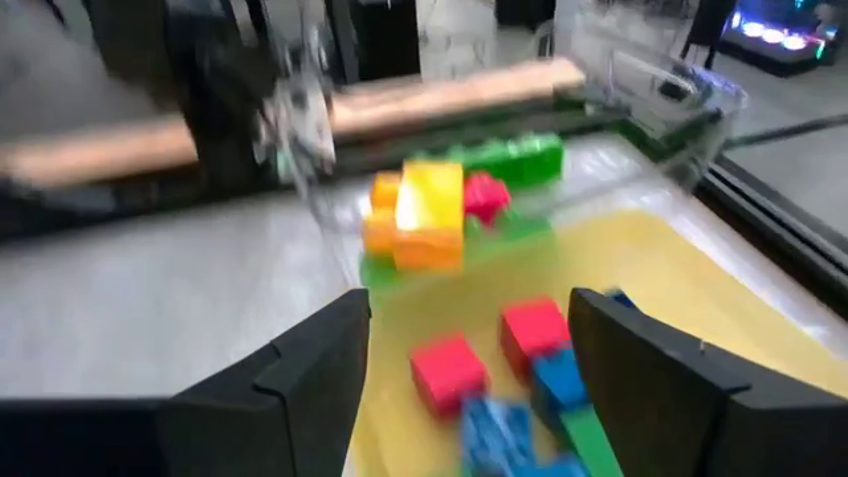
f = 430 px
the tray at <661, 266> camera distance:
293 millimetres
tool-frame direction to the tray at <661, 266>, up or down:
down
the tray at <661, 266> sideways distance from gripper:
right by 152 millimetres
